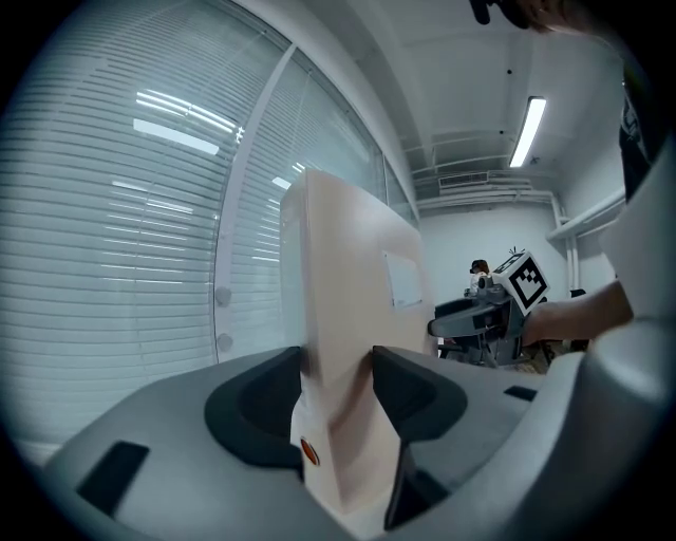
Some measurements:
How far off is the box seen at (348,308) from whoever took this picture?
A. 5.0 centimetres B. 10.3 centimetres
B
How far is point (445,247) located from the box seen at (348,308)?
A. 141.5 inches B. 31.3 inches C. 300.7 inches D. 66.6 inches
A
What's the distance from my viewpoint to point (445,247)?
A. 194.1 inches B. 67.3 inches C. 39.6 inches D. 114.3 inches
D
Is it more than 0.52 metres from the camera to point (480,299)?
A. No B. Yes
A
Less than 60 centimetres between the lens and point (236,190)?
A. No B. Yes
B
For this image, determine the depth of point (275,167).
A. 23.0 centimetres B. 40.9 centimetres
B
